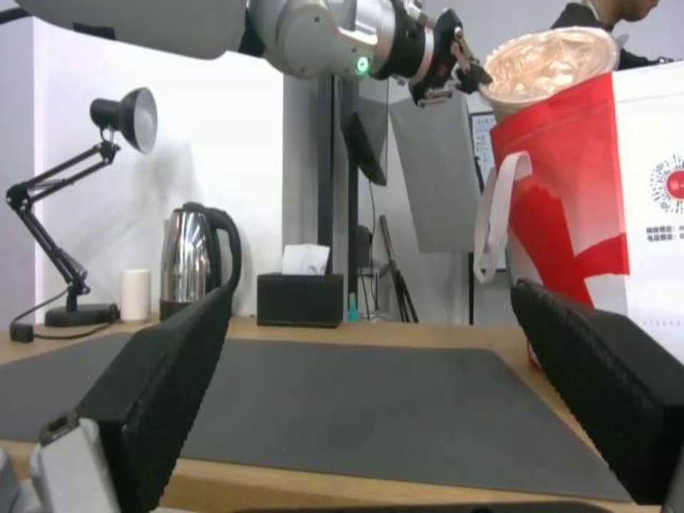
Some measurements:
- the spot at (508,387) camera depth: 1.6 ft.
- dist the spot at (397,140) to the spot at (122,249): 4.6 ft.
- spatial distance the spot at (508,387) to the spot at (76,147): 4.2 ft.
